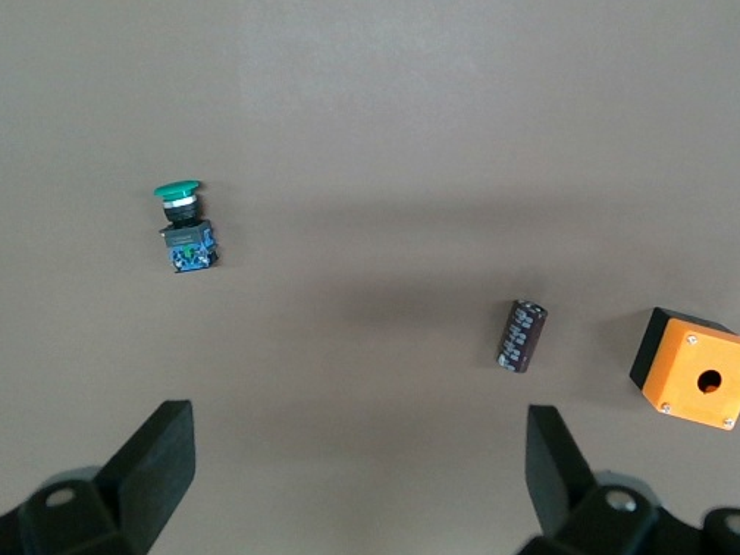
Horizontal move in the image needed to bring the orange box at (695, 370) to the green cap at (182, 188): left.
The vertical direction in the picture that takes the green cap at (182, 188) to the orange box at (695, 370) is down.
